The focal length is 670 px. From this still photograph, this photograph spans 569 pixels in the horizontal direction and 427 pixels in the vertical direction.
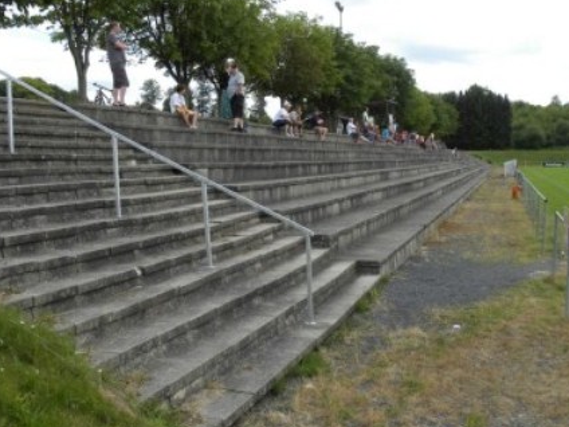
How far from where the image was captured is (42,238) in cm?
588

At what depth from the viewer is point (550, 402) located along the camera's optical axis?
5.11 meters

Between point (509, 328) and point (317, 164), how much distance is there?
1015 centimetres

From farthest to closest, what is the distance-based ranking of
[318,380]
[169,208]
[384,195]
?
1. [384,195]
2. [169,208]
3. [318,380]

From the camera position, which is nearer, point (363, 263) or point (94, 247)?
point (94, 247)

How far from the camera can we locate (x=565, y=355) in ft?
20.3

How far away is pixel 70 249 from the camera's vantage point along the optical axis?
6.03 metres

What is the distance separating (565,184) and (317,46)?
57.0 ft

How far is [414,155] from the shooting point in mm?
40150

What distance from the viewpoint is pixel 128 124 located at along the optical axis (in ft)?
40.3

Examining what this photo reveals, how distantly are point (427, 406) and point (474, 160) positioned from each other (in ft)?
233

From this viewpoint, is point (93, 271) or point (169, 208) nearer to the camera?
point (93, 271)

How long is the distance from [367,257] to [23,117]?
5.50m

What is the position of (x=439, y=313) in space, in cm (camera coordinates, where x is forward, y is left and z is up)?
(779, -181, -117)

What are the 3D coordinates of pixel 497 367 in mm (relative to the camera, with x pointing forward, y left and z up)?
(5914, -1894, -1368)

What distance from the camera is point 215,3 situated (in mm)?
27930

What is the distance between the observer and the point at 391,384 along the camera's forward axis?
5.48m

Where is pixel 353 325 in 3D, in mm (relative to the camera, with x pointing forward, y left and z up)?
(7329, -759, -1229)

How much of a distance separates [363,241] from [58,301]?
701 centimetres

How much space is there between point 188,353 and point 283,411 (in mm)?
866

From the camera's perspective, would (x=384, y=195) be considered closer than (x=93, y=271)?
No

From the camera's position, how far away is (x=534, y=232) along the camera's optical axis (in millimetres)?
15338

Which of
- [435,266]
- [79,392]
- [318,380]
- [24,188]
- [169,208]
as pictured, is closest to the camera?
[79,392]
